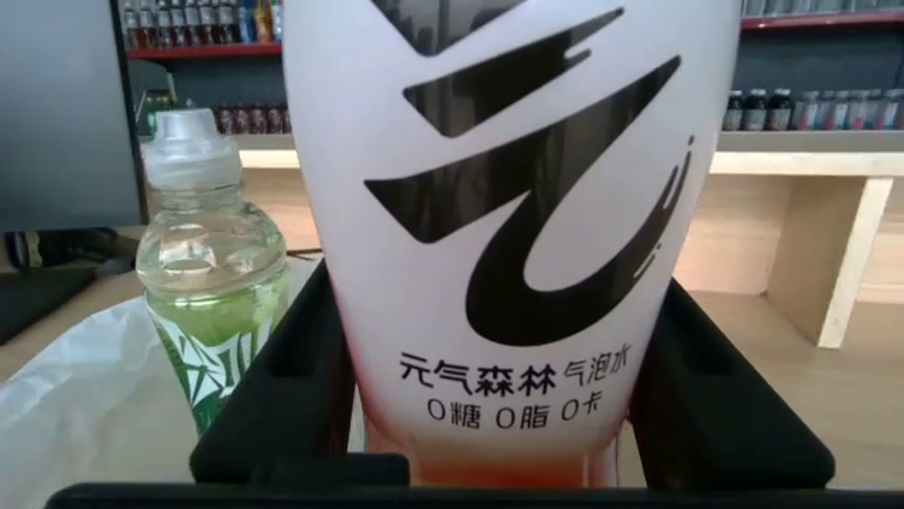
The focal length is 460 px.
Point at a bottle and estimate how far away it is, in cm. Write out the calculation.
Location: (212, 248)
Edges: (146, 287), (278, 233)
Span in pixels = sqrt((278 - 146)^2 + (287 - 233)^2) = 143 px
True span: about 6.2 cm
Depth = focal length * true span / span in pixels = 460 * 6.2 / 143 = 19.9 cm
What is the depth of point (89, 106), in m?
0.468
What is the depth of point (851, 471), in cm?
30.0
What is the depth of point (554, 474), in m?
0.086
